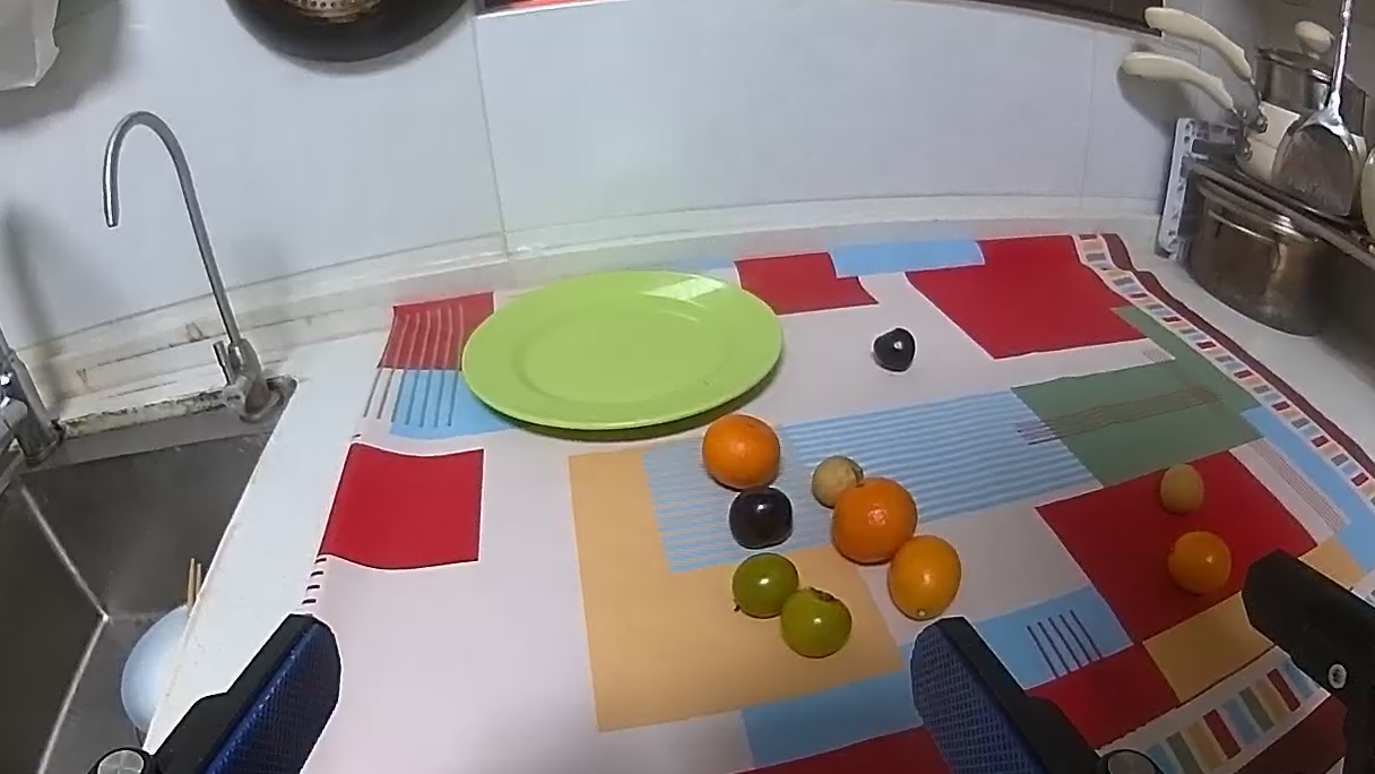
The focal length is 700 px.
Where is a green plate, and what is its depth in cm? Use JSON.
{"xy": [642, 347], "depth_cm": 49.3}
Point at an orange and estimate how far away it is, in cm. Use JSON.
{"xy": [874, 516], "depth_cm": 29.5}
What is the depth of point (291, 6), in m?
0.40
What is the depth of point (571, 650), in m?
0.29
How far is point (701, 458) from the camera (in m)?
0.39
